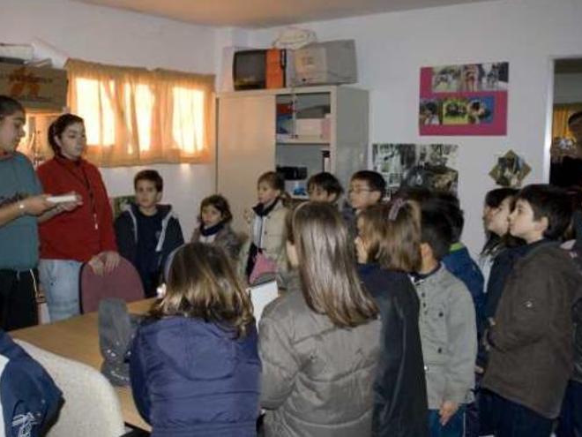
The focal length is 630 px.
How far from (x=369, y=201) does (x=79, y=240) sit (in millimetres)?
1781

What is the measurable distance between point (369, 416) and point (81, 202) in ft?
5.87

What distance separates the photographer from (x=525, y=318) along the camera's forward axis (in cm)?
216

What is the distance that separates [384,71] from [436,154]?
31.8 inches

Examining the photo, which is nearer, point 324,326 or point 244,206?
point 324,326

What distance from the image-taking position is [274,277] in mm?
2513

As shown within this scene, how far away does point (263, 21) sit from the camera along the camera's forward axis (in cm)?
537

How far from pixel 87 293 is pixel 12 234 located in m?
0.45

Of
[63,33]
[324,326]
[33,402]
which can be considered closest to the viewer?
[33,402]

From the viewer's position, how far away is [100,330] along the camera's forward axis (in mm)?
1952

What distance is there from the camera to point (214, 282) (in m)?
1.61

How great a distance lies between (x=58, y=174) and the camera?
3.20 meters

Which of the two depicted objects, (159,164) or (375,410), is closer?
(375,410)

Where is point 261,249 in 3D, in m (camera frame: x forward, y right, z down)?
(4.47, -0.21, 0.22)

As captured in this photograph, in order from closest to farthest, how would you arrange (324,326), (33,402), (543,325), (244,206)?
(33,402) < (324,326) < (543,325) < (244,206)

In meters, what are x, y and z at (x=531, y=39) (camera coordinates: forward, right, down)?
(4.42, 1.68, -1.25)

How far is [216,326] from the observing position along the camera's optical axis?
62.0 inches

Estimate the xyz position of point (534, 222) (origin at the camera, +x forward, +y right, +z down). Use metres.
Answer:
(2.43, 0.93, 0.02)

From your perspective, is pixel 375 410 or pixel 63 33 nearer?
pixel 375 410

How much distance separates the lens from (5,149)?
9.05 ft

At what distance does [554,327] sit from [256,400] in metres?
1.15

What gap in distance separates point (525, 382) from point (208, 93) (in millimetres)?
4065

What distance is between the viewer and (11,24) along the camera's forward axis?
13.8ft
